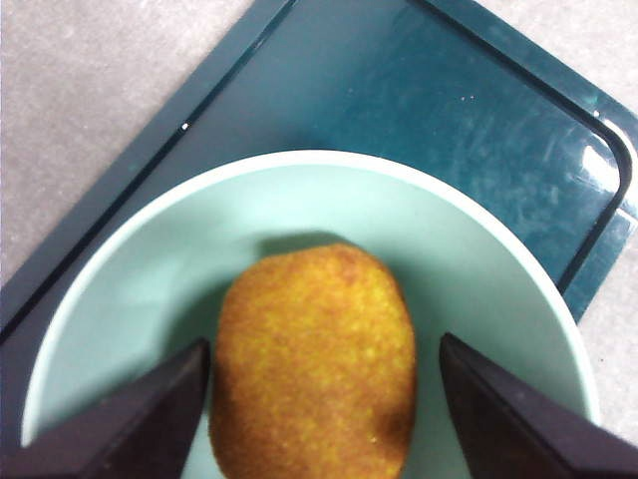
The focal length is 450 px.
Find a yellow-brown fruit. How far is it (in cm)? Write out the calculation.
Position in the image: (314, 364)
Edge pixels: (213, 360), (415, 360)
Apparent span = 415 - 213 = 202 px
Actual span ~ 5.1 cm
Distance from the camera = focal length * actual span / apparent span = 450 * 5.1 / 202 = 11.4 cm
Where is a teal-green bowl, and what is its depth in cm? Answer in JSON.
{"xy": [151, 259], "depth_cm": 11.1}
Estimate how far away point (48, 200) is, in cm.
16.1
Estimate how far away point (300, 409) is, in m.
0.105
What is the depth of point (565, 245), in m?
0.166
